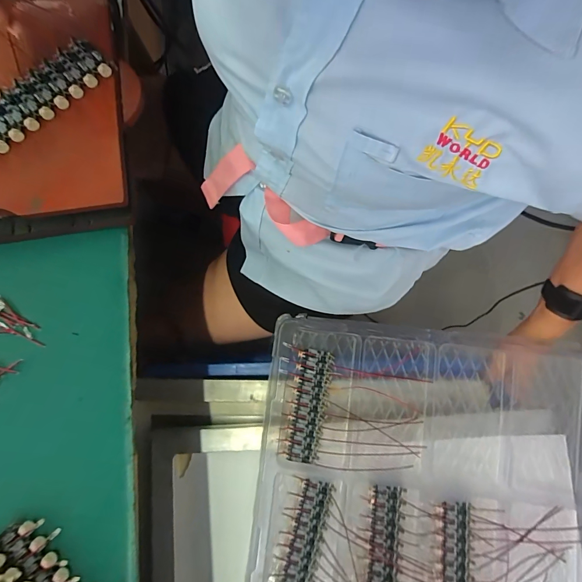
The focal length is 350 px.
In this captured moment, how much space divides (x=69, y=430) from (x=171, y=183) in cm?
37.0

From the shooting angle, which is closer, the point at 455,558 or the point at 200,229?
the point at 455,558

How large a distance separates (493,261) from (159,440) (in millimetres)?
847

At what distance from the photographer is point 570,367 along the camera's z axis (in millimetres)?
447

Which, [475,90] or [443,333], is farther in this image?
[443,333]

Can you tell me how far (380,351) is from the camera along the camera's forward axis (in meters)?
0.460

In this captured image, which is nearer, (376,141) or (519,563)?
(376,141)

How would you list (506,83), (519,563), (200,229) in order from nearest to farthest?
(506,83) < (519,563) < (200,229)

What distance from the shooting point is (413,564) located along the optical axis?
42.4cm

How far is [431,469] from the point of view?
0.441 m

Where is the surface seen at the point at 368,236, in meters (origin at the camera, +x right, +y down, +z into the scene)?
(0.081, -0.057, 0.362)

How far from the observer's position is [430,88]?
0.596 feet

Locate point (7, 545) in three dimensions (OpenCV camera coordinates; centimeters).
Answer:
(-23.3, 20.9, 29.4)

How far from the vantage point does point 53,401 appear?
0.316 metres

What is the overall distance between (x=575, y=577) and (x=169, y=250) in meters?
0.679

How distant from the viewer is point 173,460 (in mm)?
465

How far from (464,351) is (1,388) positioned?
1.646ft

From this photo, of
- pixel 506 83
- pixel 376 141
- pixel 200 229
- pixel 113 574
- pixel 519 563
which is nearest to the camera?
pixel 506 83

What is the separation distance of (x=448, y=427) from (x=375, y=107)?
0.403 m

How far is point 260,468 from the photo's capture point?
0.461m

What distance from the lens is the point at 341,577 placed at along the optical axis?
1.403 feet

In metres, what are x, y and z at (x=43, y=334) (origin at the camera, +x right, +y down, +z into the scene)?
(-0.226, 0.039, 0.324)
